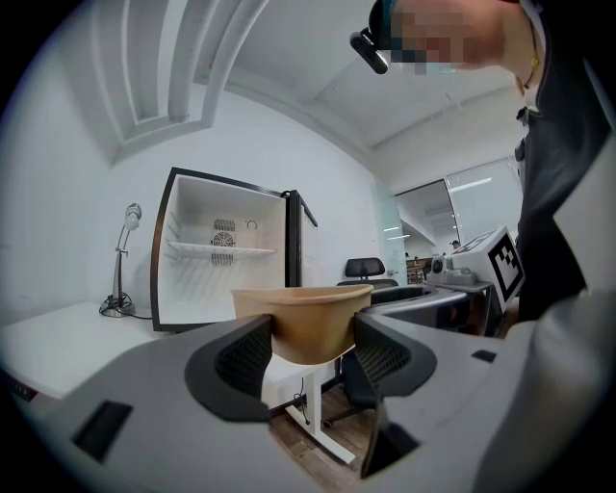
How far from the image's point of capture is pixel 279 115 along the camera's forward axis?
1071mm

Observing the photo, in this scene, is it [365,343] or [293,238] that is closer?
[365,343]

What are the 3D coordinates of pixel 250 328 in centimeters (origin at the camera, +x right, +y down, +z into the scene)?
(-3.9, 5.5, 8.4)

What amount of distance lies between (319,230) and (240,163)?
2.368ft

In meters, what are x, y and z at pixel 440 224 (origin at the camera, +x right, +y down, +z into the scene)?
(2.969, -0.463, 2.662)

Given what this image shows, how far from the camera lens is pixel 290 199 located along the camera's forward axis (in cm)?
53.6

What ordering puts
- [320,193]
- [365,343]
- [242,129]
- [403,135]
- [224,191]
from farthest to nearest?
[403,135] > [320,193] > [242,129] > [224,191] > [365,343]

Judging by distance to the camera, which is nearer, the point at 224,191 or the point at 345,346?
the point at 345,346

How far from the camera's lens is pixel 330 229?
120.1 centimetres

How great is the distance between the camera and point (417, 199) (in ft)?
7.990

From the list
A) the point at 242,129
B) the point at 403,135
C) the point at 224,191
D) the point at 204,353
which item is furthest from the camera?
the point at 403,135

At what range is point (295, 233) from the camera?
19.88 inches

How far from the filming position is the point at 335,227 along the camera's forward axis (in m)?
1.246

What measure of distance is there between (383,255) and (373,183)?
1.099 m

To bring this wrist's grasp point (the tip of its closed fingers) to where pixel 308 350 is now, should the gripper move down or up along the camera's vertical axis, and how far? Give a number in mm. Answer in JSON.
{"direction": "down", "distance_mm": 30}

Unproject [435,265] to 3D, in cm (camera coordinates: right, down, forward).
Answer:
(15.6, 2.5, 14.8)

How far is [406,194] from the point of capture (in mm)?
2371

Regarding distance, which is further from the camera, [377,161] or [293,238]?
[377,161]

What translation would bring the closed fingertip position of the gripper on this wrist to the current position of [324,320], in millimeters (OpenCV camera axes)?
(2, 2, -10)

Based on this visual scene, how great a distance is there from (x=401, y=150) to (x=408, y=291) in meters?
3.104

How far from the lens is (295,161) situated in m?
1.079

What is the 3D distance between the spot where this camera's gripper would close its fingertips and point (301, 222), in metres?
0.459

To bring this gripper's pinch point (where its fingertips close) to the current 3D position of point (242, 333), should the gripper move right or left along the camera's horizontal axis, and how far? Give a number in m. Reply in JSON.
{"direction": "left", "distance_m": 0.049}

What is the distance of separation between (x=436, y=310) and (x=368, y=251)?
5.194ft

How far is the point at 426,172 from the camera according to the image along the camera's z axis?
1881 millimetres

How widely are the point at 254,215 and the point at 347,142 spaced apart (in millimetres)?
2186

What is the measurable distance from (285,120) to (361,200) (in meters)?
1.183
